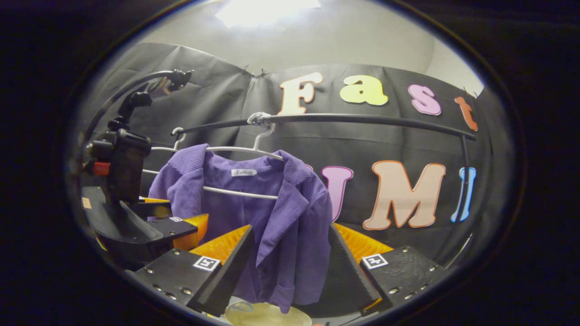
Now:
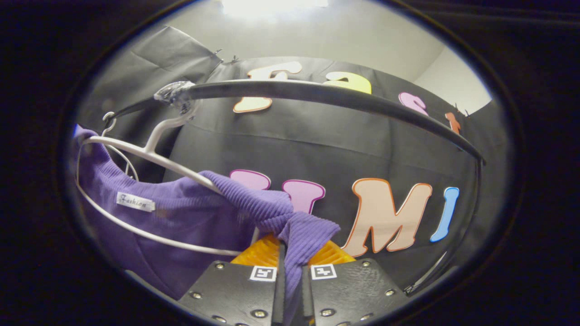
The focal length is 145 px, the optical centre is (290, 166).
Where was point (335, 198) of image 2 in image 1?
[362, 179]
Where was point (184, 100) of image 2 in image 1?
[267, 123]
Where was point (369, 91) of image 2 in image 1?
[380, 90]
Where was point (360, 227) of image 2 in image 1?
[382, 201]
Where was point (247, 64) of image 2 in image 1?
[276, 76]
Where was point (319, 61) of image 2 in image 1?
[336, 67]
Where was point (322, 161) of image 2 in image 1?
[349, 151]
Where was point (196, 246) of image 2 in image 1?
[275, 196]
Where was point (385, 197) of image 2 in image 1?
[401, 175]
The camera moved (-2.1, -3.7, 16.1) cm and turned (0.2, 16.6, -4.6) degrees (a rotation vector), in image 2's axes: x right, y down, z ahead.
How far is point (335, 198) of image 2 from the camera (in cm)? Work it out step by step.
Match in image 1: (362, 179)
Lens distortion: too large to triangulate
Estimated depth ≈ 40.1 cm
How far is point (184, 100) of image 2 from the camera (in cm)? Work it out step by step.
Match in image 1: (267, 123)
Lens distortion: too large to triangulate
Estimated depth ≈ 9.7 cm
